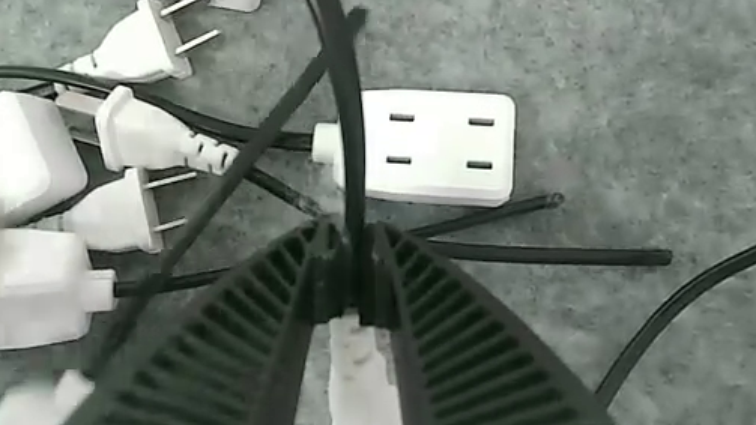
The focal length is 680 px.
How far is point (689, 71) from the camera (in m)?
0.21
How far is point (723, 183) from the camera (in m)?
0.20
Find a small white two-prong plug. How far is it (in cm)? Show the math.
Location: (143, 50)
Edge pixels: (138, 1), (142, 81)
Apparent size = sqrt((142 - 138)^2 + (81 - 1)^2) = 80 px
Real size: about 2.4 cm
Distance = focal length * real size / apparent size = 680 * 2.4 / 80 = 20.4 cm
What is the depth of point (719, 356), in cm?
19.2
